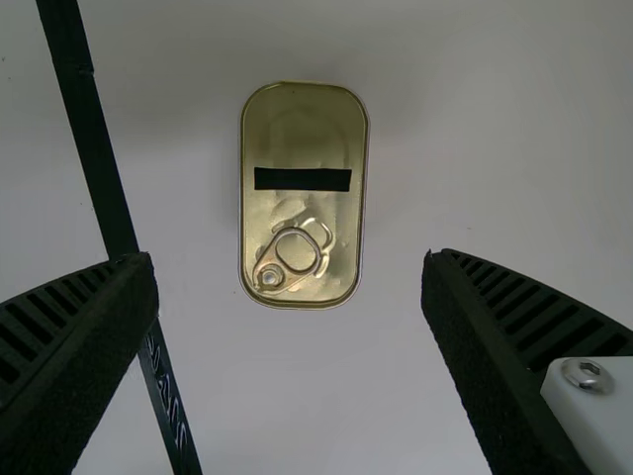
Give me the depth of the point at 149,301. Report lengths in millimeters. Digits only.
112
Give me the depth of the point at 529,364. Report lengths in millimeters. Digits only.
69
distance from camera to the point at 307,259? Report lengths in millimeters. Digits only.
182
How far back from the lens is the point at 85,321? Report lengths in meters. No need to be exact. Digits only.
0.08
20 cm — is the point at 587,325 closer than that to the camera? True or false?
True.
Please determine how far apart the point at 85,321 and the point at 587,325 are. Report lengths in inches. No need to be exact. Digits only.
4
